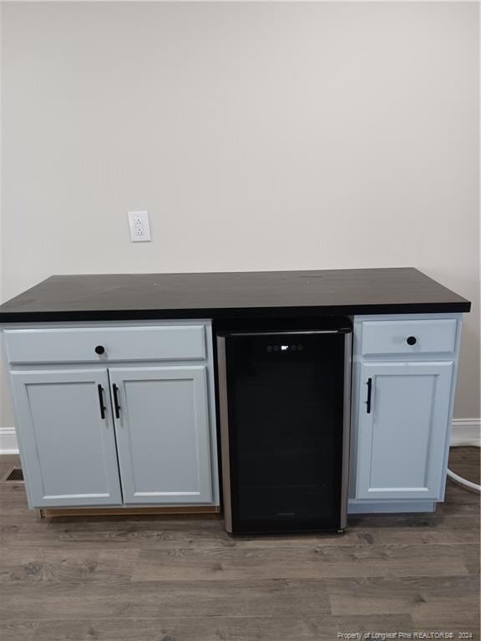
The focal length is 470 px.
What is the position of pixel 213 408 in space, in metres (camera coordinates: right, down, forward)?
(-0.10, 0.32, 1.70)

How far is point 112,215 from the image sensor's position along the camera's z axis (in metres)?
2.09

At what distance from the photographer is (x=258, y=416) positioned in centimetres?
164

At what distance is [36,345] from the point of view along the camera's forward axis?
63.9 inches

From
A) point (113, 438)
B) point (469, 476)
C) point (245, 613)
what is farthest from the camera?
point (469, 476)

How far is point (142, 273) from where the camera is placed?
2.16 m

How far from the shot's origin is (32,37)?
1.92m

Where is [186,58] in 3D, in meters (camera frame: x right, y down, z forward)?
(-0.22, -1.09, 1.94)

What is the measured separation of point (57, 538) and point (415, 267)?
6.21 ft

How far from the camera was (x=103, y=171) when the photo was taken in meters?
2.05

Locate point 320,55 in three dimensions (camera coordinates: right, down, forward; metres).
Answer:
(0.33, -1.10, 1.93)

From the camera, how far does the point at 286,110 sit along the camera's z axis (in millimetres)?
1984

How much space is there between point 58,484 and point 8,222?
1.17 meters

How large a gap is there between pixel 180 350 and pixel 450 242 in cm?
134

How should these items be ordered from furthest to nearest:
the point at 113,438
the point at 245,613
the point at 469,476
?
the point at 469,476, the point at 113,438, the point at 245,613

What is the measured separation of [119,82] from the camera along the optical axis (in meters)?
1.96

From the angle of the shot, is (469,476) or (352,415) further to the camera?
(469,476)

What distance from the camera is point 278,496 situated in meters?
1.73

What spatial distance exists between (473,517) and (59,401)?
65.3 inches

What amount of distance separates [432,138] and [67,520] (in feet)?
7.27

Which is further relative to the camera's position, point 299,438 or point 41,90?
point 41,90

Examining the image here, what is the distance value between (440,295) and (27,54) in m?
1.91
